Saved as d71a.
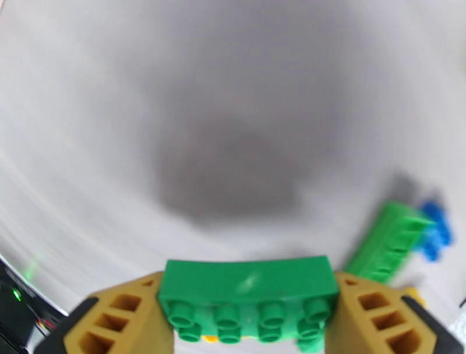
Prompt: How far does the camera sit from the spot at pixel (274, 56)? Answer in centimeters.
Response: 9.4 cm

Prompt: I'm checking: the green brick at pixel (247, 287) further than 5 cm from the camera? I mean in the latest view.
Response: yep

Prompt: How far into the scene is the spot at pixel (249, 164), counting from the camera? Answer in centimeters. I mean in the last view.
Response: 11.1 cm

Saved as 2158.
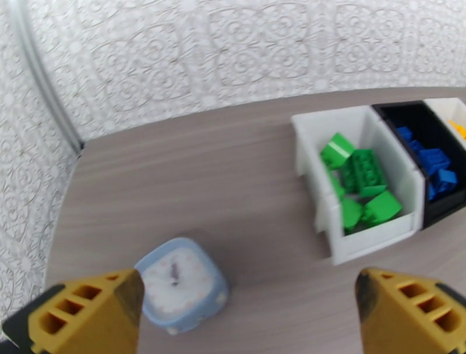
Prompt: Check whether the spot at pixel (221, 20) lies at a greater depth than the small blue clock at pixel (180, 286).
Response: yep

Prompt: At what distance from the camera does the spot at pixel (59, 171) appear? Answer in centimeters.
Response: 43.2 cm

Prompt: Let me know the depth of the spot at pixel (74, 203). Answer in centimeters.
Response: 35.2 cm

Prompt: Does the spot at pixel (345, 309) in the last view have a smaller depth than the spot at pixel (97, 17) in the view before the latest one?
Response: nope

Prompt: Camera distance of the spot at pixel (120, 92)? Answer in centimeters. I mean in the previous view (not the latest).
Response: 9.3 cm

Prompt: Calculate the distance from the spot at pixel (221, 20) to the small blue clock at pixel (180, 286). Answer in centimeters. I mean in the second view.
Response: 41.1 cm

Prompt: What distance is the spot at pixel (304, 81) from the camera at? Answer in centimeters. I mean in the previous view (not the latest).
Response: 9.9 cm

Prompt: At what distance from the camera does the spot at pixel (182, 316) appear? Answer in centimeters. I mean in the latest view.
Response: 18.4 cm

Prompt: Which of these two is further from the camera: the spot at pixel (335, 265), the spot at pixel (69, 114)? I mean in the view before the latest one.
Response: the spot at pixel (335, 265)

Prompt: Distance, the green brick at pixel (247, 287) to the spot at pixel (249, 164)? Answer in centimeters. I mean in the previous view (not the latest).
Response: 5.6 cm

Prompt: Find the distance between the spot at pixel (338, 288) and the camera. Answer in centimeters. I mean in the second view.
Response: 22.6 cm

